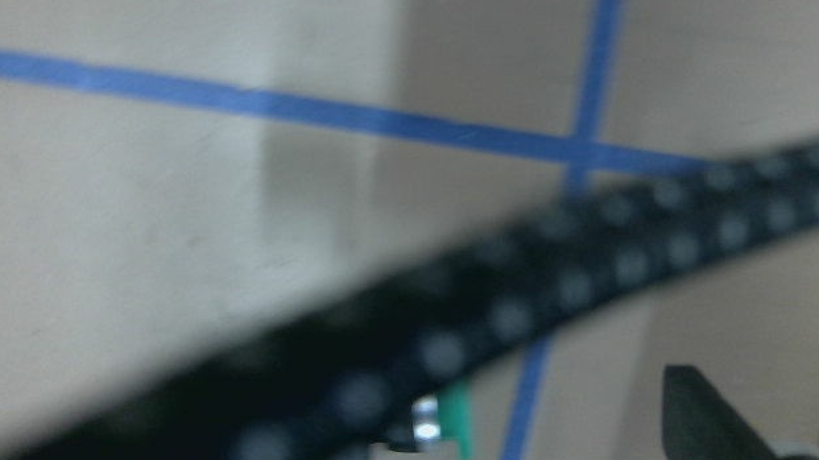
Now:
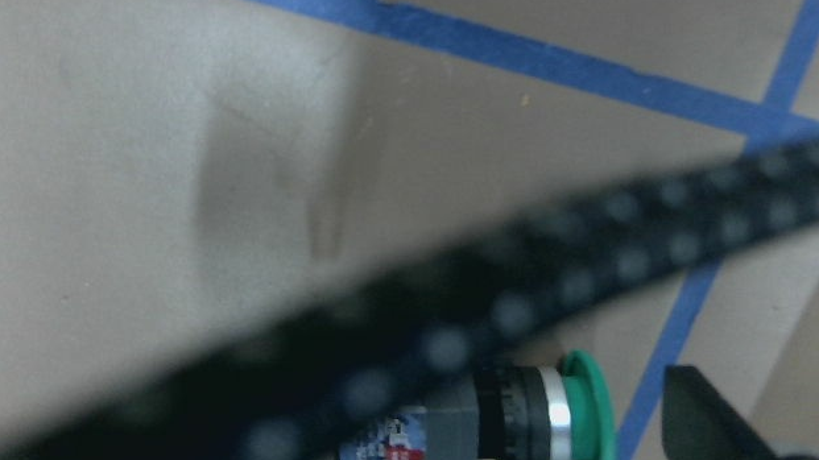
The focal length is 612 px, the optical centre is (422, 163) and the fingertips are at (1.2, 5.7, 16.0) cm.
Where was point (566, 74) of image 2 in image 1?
[392, 130]
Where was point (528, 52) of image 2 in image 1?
[358, 116]
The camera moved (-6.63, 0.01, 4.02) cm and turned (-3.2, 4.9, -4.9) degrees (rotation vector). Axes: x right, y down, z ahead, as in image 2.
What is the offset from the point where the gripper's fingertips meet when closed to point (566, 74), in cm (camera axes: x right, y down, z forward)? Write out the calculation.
In image 1: (392, 130)
Lens distortion: small
Corrected for the turn = (392, 130) rotated by (3.2, -4.9, 4.9) degrees = (343, 90)
Disparity in x = 343 - 566 = -223 px
Pixels from centre = 343 - 422 = -79 px
Depth = (focal length * move right - pixels from centre * move ahead) / disparity = (612 * (-6.63) - (-79) * 4.02) / (-223) = (-4057.56 - (-317.58)) / (-223) = -3739.98 / (-223) = 16.8 cm
Right of the camera = (x - centre x) * depth / focal length = (566 - 422) * 16.8 / 612 = 4.0 cm
Down from the camera = (y - centre y) * depth / focal length = (74 - 163) * 16.8 / 612 = -2.4 cm
Offset = (right, down, depth) - fingertips = (4.0, -2.4, 16.8) - (1.2, 5.7, 16.0) = (2.8, -8.1, 0.8) cm
Between the fingers? no
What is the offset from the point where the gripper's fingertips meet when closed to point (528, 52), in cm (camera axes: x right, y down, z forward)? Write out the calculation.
In image 1: (358, 116)
Lens distortion: small
Corrected for the turn = (358, 116) rotated by (3.2, -4.9, 4.9) degrees = (310, 73)
Disparity in x = 310 - 528 = -218 px
Pixels from centre = 310 - 422 = -112 px
Depth = (focal length * move right - pixels from centre * move ahead) / disparity = (612 * (-6.63) - (-112) * 4.02) / (-218) = (-4057.56 - (-450.24)) / (-218) = -3607.32 / (-218) = 16.5 cm
Right of the camera = (x - centre x) * depth / focal length = (528 - 422) * 16.5 / 612 = 2.9 cm
Down from the camera = (y - centre y) * depth / focal length = (52 - 163) * 16.5 / 612 = -3.0 cm
Offset = (right, down, depth) - fingertips = (2.9, -3.0, 16.5) - (1.2, 5.7, 16.0) = (1.7, -8.7, 0.5) cm
Between the fingers? no
